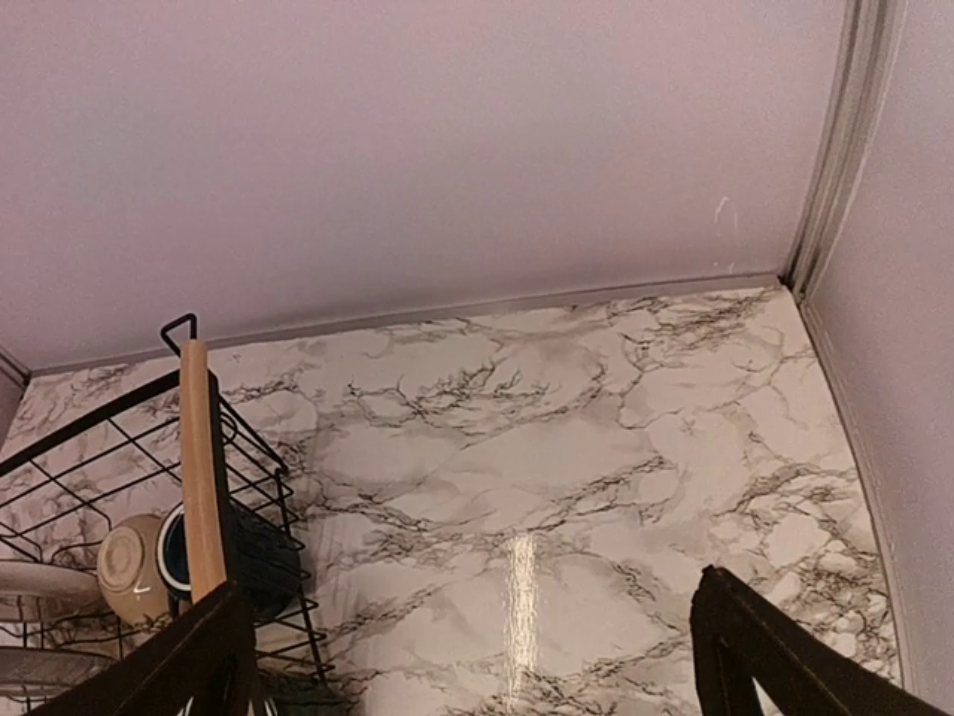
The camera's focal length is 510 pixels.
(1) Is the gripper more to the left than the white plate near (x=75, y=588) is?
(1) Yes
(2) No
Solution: (2) No
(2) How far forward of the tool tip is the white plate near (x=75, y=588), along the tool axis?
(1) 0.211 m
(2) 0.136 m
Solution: (2) 0.136 m
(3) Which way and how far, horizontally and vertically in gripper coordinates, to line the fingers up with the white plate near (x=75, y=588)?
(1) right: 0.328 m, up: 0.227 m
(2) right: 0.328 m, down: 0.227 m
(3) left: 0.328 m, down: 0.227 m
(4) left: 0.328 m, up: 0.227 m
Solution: (3) left: 0.328 m, down: 0.227 m
